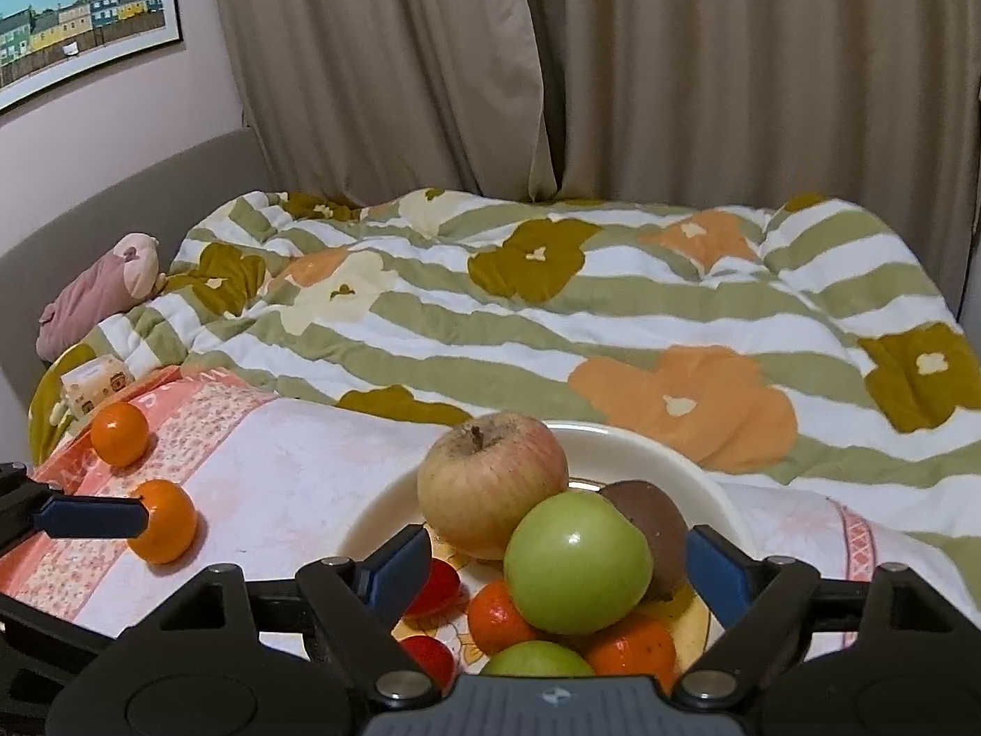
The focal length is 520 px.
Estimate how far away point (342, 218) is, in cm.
146.9
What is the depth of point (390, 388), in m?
0.735
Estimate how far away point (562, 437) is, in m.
0.293
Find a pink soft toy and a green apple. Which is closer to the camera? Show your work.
Pink soft toy: pixel (122, 278), depth: about 86.7 cm
Green apple: pixel (575, 559), depth: about 17.9 cm
Depths: 17.9 < 86.7
Answer: green apple
